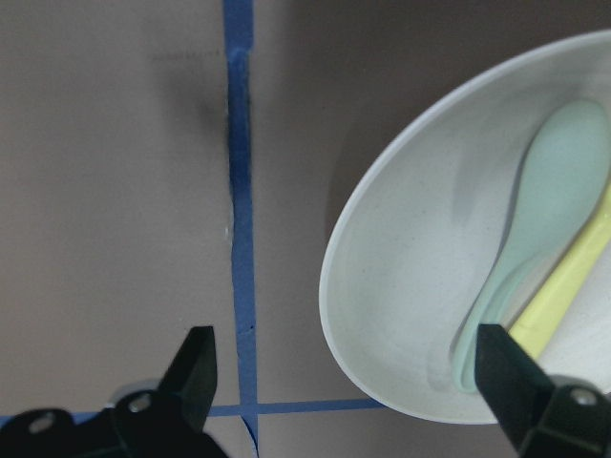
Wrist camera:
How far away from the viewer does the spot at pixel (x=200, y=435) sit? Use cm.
8.1 centimeters
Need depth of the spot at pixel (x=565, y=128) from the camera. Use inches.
7.1 inches
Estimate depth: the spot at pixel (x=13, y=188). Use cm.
17.5 centimeters
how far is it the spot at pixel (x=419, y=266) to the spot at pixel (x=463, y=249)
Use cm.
2.2 centimeters
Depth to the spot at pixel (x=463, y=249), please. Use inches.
8.3 inches
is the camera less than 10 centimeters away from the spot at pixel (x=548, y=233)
No
